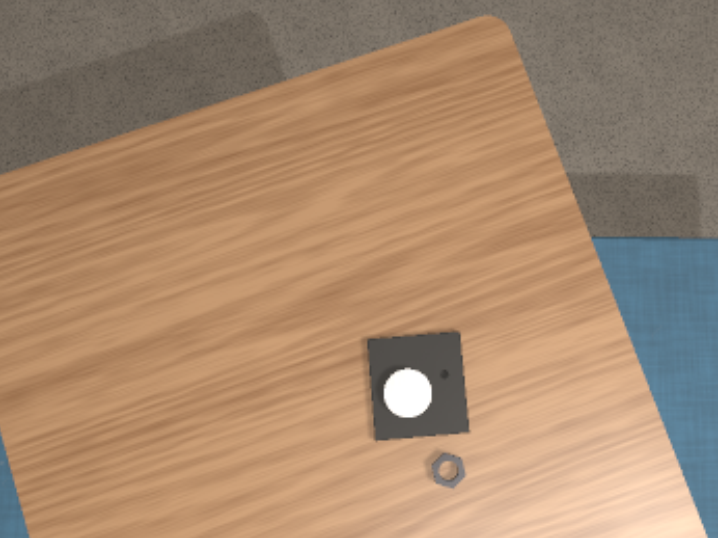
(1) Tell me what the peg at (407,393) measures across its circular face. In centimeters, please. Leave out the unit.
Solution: 3
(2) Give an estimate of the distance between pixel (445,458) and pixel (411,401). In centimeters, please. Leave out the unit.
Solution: 4
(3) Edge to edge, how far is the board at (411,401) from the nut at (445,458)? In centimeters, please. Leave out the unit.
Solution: 1
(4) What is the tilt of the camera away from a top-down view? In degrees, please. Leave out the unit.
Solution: 10
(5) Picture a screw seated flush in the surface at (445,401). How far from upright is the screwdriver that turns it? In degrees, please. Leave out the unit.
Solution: 0
